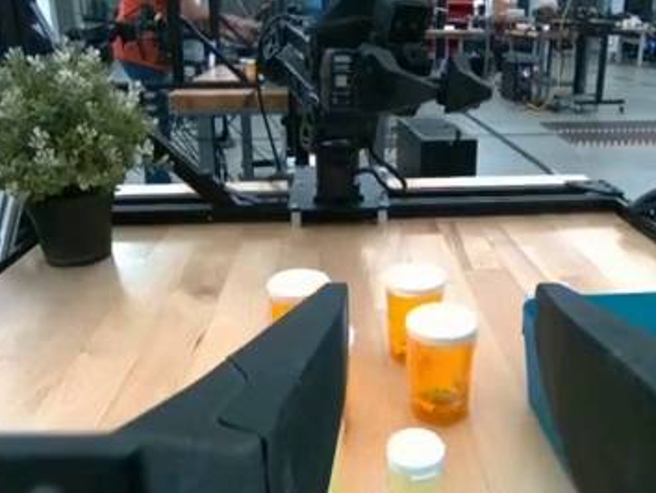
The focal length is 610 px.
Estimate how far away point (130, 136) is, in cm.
59.5
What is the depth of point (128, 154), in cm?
59.7
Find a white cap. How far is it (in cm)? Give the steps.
Location: (414, 445)
Endpoints: (388, 453), (443, 453)
Size in pixels = 443 - 388 = 55 px
Real size ≈ 2.5 cm
Depth = focal length × real size / size in pixels = 610 × 2.5 / 55 = 27.7 cm
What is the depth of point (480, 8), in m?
4.61
